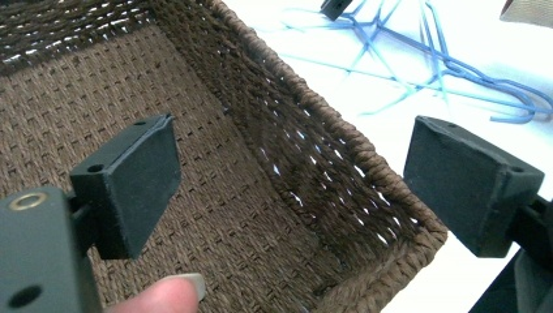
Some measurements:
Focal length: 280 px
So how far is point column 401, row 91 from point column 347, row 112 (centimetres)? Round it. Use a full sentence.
Between point column 401, row 91 and point column 347, row 112, the distance is 7 cm.
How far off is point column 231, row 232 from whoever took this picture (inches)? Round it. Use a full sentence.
The depth of point column 231, row 232 is 9 in.
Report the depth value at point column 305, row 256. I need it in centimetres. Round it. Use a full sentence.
Seen from the camera, point column 305, row 256 lies at a depth of 21 cm.
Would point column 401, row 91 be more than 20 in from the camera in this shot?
No
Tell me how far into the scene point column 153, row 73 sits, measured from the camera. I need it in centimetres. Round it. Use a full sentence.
Measured from the camera, point column 153, row 73 is 30 cm away.
